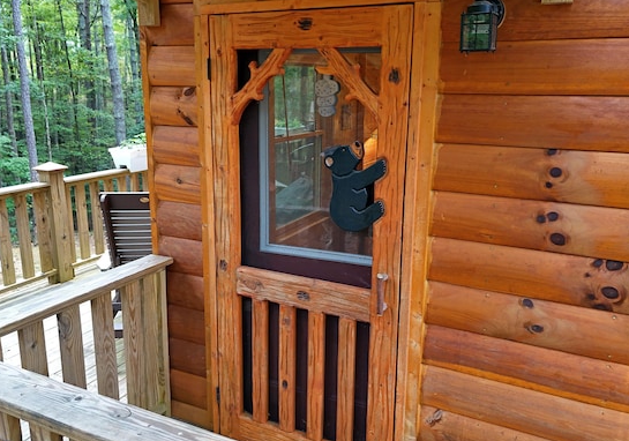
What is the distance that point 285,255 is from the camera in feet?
7.35

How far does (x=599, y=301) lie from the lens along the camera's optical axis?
1.74 m

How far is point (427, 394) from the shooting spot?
2069mm

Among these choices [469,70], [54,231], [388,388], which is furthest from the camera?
[54,231]

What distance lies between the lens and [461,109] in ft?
5.91

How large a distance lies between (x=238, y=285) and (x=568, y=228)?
1393mm

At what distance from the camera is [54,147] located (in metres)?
14.0

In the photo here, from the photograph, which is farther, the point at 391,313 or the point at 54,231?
the point at 54,231

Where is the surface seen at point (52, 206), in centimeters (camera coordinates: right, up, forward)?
(-214, 12, 403)

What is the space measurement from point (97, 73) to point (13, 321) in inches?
556

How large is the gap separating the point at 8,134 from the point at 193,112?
45.0ft

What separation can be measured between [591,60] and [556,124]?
0.71 ft

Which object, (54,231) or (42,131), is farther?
(42,131)

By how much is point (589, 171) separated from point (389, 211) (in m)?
0.69

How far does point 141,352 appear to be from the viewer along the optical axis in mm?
2446

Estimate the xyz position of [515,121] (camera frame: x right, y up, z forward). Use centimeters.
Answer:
(70, 34, 174)

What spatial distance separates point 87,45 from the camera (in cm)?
1433

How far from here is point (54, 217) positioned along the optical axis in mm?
4064

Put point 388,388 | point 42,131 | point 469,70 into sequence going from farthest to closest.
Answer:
point 42,131 → point 388,388 → point 469,70

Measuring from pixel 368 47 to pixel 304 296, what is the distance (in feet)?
3.49

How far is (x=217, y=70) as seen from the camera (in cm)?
216

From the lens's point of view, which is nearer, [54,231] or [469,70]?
[469,70]

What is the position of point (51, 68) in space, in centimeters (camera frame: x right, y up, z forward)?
(-739, 426, 1373)
